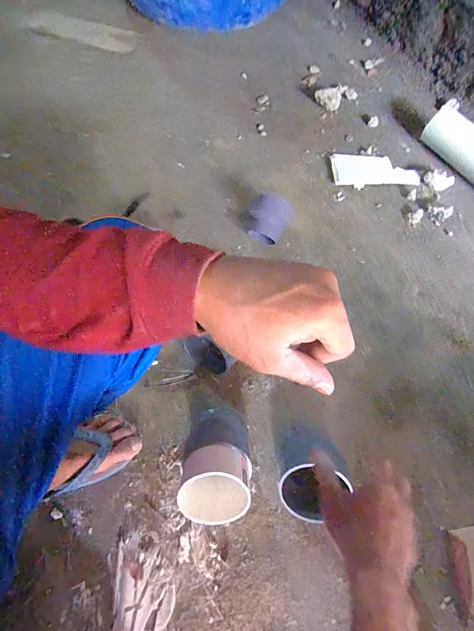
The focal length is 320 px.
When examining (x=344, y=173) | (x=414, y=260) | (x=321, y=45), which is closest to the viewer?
(x=414, y=260)

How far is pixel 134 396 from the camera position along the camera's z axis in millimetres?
576

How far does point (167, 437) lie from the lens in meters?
0.555

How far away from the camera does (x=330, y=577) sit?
1.555 feet

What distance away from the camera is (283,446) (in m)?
0.549

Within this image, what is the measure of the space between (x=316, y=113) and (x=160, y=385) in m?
0.885

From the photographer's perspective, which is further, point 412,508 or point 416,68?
point 416,68

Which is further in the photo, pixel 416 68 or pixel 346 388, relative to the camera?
pixel 416 68

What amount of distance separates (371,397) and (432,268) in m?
0.352

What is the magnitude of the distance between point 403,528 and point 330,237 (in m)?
0.571

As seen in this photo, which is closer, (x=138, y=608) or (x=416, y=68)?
(x=138, y=608)

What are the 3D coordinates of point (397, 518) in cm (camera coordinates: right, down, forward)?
(25.5, 32.4, 50.7)

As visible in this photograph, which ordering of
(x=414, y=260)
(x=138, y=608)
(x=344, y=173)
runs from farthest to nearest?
(x=344, y=173) → (x=414, y=260) → (x=138, y=608)

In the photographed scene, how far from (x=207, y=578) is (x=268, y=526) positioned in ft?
0.375

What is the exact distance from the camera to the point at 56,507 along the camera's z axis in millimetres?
492

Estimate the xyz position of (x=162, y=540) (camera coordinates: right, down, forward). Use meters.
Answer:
(-0.114, 0.345, 0.489)

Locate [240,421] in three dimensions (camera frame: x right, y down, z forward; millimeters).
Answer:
(6, 190, 572)

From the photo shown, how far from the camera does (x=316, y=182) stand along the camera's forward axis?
0.821 metres

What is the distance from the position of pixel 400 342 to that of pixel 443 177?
49.9cm

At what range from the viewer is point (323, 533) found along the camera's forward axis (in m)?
0.497

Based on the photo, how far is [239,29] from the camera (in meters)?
1.110

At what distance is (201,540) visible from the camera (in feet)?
1.613

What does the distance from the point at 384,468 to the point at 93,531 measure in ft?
1.556
